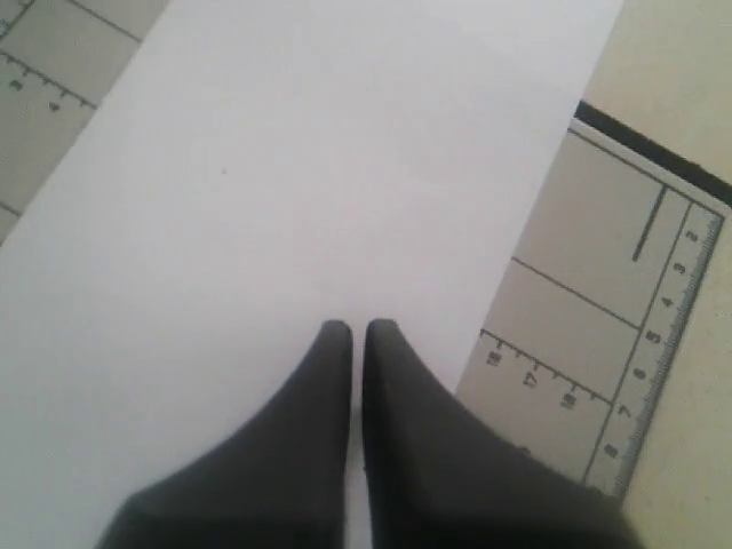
[INFO] direct distance the spot at <570, 168>–the spot at <478, 344> (m): 0.058
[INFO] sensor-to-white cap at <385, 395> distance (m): Not in view.
[INFO] the paper at <286, 172> depth (from camera) (m): 0.152
[INFO] range the spot at <395, 345> to the spot at <716, 165> (m): 0.123
